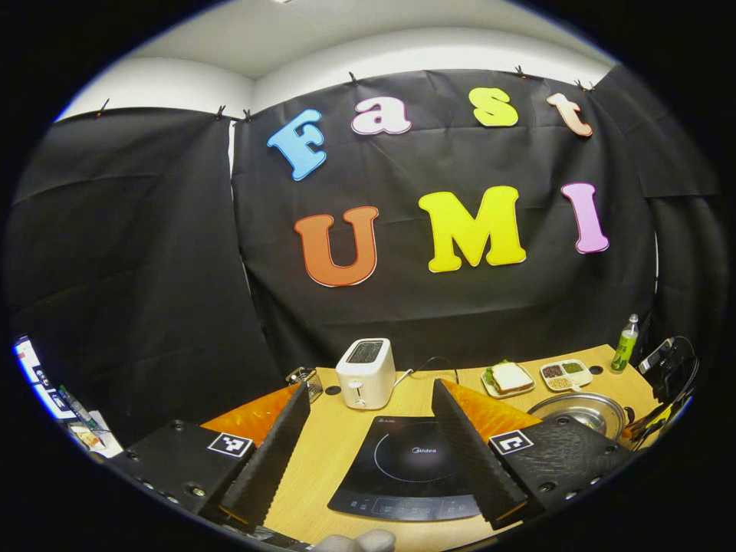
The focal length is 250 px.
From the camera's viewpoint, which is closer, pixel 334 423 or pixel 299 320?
pixel 334 423

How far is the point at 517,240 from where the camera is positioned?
701 millimetres

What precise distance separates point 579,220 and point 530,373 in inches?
24.34

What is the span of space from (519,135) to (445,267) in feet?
2.15

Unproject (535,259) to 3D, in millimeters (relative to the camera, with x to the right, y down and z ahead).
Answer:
(564, -66, 687)

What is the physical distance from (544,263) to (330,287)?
30.07 inches

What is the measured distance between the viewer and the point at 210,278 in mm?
775

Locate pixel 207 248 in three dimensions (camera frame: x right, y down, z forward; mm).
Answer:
(-604, -118, 775)

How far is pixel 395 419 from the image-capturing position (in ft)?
1.53

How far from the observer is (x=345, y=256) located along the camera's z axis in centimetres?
84.3

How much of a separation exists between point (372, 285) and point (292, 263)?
0.31 m

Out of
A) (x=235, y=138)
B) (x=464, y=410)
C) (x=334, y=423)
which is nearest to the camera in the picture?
(x=464, y=410)

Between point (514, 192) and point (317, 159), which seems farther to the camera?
point (317, 159)

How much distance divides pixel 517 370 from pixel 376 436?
436 millimetres

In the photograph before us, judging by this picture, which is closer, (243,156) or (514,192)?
(514,192)

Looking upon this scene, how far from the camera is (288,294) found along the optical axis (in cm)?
89.8

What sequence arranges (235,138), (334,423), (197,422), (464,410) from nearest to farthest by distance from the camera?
(464,410), (334,423), (197,422), (235,138)

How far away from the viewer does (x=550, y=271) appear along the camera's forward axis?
67.0cm

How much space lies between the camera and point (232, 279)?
2.801 ft

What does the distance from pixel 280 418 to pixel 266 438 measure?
20mm

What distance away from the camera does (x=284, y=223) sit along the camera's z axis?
2.868 feet

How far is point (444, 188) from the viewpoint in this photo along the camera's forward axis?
2.427 feet

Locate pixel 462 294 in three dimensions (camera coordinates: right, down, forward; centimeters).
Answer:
(31.5, 6.8, 77.2)
